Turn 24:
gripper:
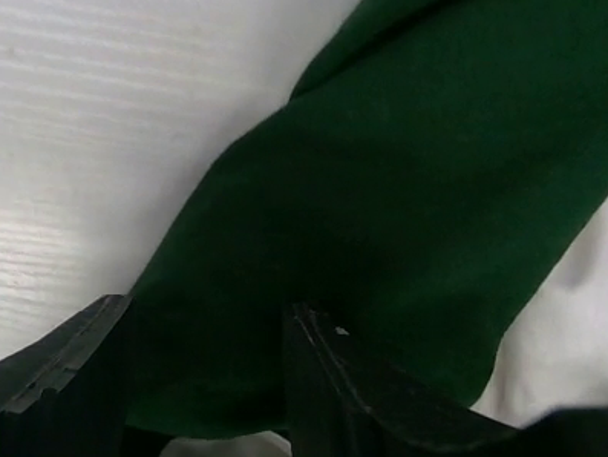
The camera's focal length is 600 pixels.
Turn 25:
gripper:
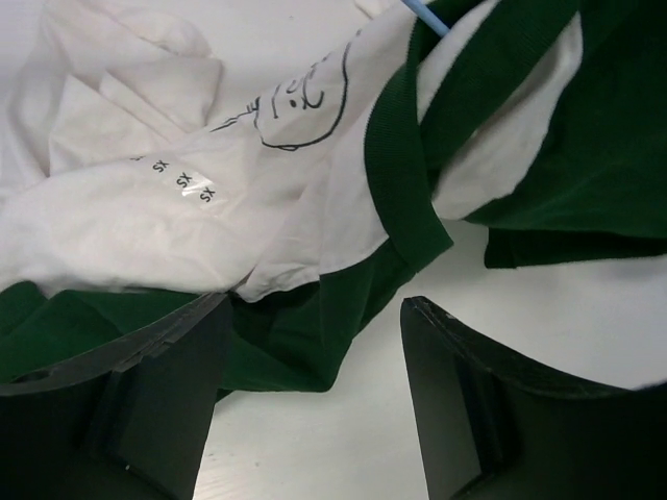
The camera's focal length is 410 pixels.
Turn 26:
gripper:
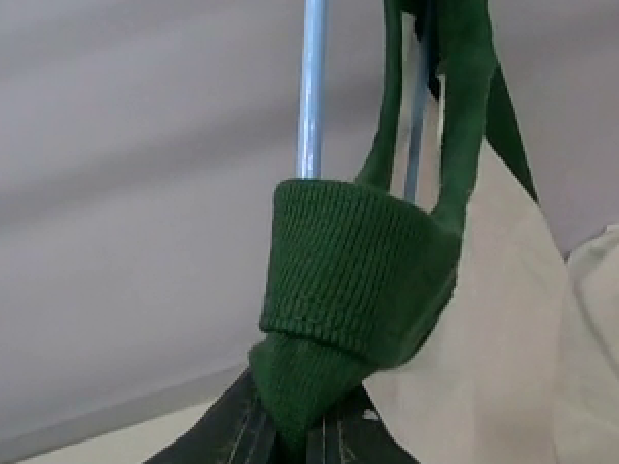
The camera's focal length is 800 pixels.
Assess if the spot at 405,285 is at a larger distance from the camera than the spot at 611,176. no
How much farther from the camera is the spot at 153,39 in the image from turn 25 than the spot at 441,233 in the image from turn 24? 19.1 centimetres
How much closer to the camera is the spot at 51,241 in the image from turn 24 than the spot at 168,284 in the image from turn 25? 11.8 centimetres
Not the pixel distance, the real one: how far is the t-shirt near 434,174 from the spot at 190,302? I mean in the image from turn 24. 6.2 centimetres
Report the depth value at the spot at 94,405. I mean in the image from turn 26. 71.5 centimetres
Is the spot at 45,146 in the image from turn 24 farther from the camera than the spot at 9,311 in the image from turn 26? no
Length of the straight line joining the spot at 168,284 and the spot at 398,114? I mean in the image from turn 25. 19.3 centimetres
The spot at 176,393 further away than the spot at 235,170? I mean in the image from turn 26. yes
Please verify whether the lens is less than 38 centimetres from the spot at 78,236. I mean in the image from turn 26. no
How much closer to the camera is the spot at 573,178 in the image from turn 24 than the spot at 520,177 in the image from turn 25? 4.8 centimetres
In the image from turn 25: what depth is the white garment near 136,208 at 27.0 centimetres
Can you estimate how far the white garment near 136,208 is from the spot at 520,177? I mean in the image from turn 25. 23.2 centimetres
